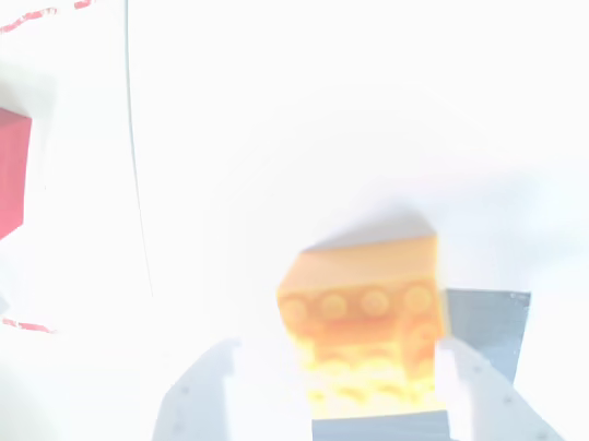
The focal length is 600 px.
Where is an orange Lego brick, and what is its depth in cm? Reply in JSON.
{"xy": [361, 306], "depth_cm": 11.1}
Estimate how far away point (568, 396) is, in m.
0.142
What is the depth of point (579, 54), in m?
0.112
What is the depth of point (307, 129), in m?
0.124
